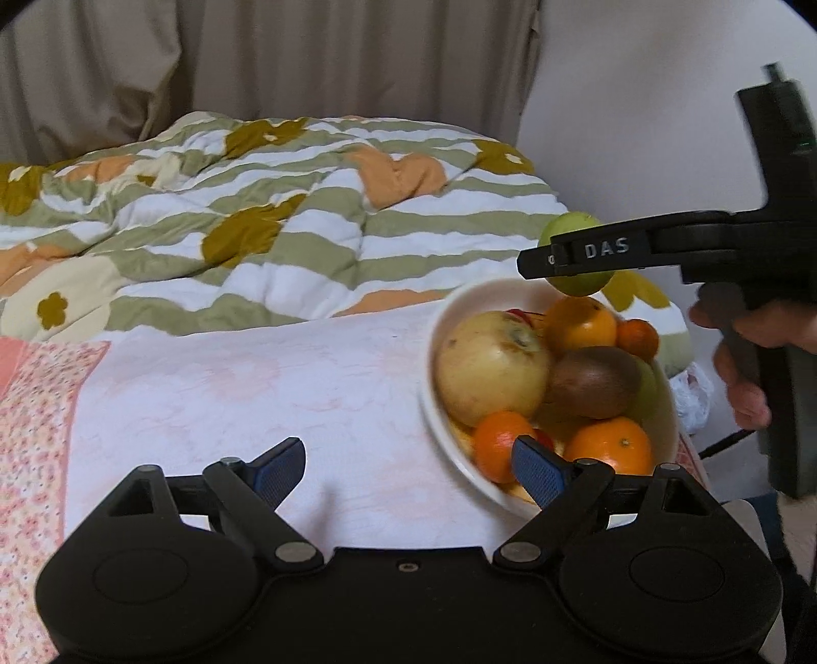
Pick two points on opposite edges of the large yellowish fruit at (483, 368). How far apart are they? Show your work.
Real size ≈ 7.1 cm
Opposite edges: (433, 377), (551, 357)
Apparent size = √((551 − 433)² + (377 − 357)²) = 120 px
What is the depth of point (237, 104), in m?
0.94
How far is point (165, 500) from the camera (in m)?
0.07
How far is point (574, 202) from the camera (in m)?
0.96
